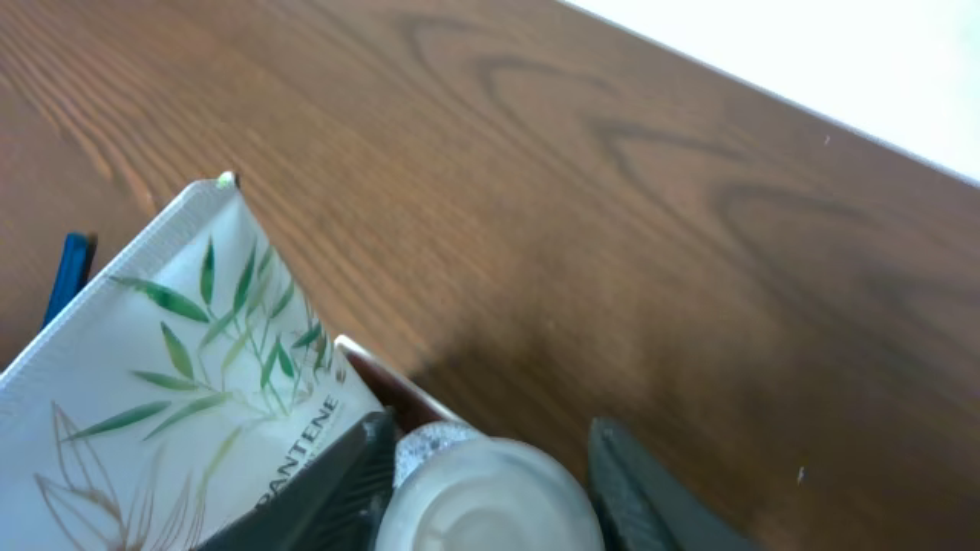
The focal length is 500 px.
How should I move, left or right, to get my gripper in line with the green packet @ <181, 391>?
Left.

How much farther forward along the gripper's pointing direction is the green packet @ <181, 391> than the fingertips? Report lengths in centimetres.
0.6 cm.

